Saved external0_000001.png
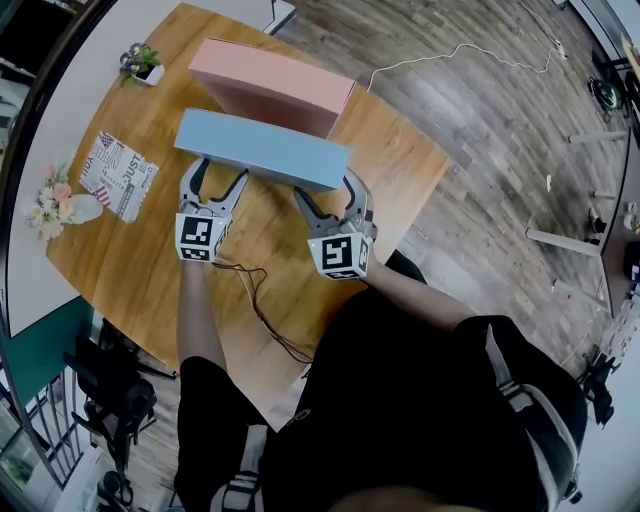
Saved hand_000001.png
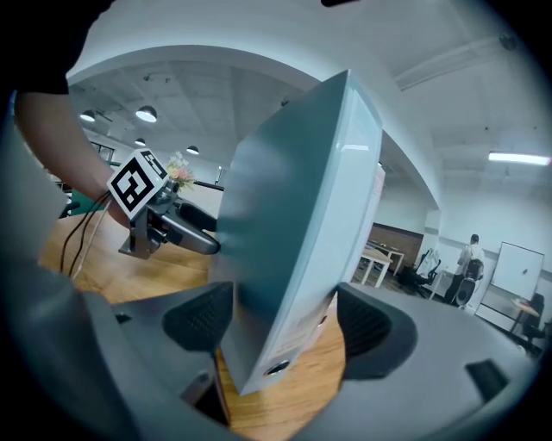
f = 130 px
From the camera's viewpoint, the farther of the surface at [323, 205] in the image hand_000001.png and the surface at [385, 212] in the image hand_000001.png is the surface at [385, 212] in the image hand_000001.png.
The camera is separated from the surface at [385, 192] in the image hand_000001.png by 3.71 m.
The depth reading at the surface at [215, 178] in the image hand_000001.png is 5.29 m.
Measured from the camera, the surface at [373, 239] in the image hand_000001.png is 3.78 m away.
